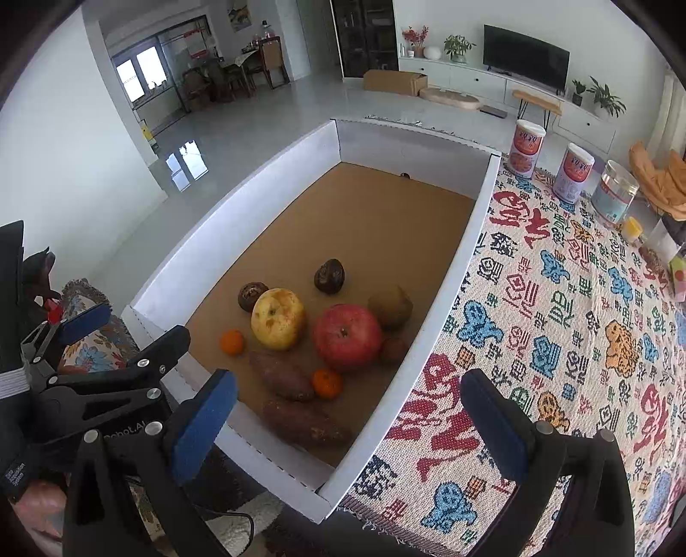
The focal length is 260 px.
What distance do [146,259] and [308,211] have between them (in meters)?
1.470

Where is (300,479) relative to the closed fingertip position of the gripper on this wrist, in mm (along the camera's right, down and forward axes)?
(-33, 92, 20)

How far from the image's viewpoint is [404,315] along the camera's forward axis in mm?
271

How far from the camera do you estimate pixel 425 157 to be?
38.7 centimetres

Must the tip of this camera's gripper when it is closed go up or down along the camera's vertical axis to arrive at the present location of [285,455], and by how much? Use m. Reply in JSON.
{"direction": "down", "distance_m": 0.099}

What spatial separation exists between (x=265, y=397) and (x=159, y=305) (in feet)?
0.598

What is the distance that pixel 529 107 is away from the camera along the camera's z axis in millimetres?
1559

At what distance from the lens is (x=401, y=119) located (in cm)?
177.0

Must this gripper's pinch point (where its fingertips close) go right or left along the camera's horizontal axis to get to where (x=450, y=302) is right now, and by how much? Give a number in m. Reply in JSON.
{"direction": "right", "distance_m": 0.082}

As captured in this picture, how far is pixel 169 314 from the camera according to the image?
0.300 m

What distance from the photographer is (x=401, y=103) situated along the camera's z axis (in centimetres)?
197.8

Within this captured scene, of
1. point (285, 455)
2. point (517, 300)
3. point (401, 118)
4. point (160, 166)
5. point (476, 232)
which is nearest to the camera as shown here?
point (285, 455)

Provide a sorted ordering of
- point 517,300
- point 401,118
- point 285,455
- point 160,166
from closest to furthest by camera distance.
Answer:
1. point 285,455
2. point 517,300
3. point 401,118
4. point 160,166

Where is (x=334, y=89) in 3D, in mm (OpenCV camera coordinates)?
(-151, -2445, 2449)

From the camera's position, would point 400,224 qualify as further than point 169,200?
No

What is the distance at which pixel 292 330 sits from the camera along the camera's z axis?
0.882ft

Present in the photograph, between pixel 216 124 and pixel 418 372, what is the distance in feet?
11.630

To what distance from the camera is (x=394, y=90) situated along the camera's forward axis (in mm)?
2110

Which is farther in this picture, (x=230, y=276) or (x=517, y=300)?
(x=230, y=276)

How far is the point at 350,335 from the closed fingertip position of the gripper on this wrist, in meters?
0.109

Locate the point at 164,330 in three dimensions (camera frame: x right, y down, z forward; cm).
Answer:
(-24.8, 4.9, 29.6)

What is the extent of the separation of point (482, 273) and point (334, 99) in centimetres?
279.9

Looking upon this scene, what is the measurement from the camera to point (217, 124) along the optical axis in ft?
7.997

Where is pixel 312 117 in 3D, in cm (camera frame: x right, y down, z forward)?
(-31.0, -162.0, 200.0)

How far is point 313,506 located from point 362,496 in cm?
10.5

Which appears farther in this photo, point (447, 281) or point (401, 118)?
point (401, 118)

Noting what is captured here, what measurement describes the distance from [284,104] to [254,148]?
1.126 meters
